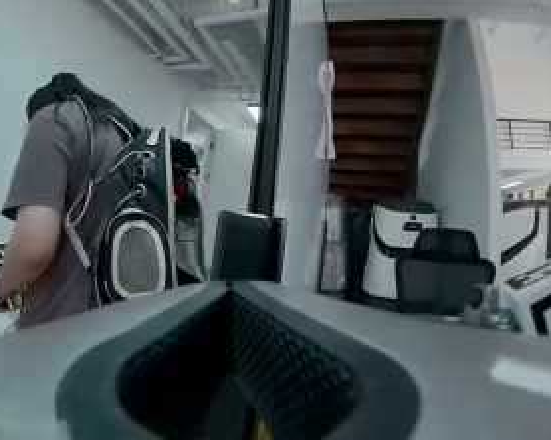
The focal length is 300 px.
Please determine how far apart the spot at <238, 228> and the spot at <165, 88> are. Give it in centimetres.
My estimate is 326.4cm.

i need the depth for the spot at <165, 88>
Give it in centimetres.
Maybe 286.7cm.

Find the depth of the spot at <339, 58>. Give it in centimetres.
235.8cm.

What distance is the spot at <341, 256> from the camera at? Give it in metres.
Close to 2.636m.

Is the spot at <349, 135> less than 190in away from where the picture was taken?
Yes

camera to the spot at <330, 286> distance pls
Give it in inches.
The depth is 104.7in.

